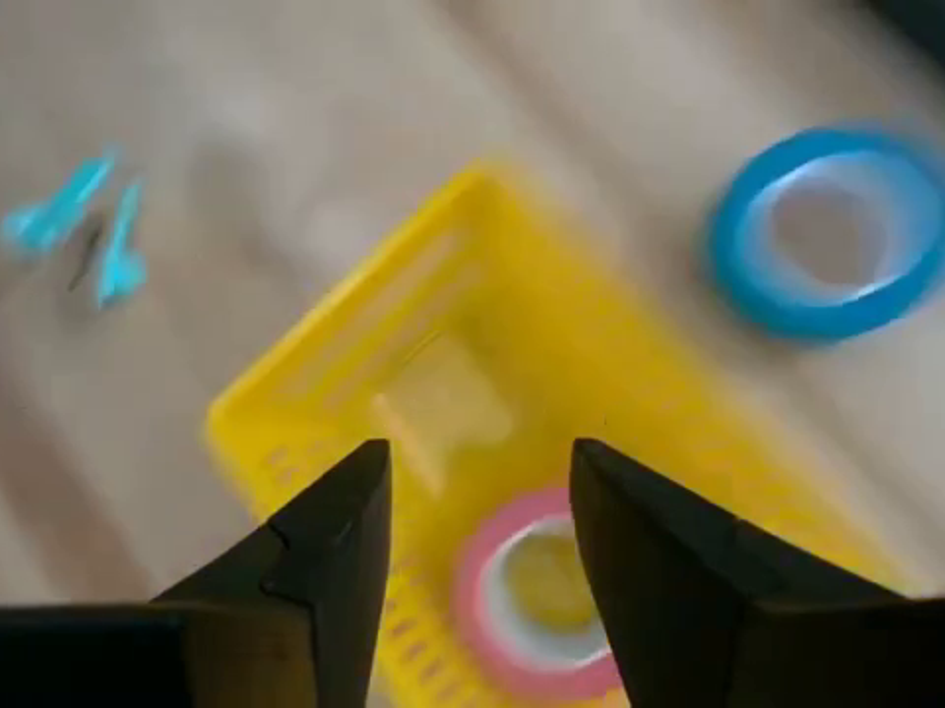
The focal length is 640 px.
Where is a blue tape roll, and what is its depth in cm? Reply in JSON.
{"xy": [853, 158], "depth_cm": 18.9}
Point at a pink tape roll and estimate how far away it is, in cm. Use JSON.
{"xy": [560, 667], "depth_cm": 18.6}
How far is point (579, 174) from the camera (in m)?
0.226
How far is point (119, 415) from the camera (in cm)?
25.8
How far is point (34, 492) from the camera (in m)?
0.263
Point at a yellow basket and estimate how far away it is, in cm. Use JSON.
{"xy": [481, 353], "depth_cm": 22.6}
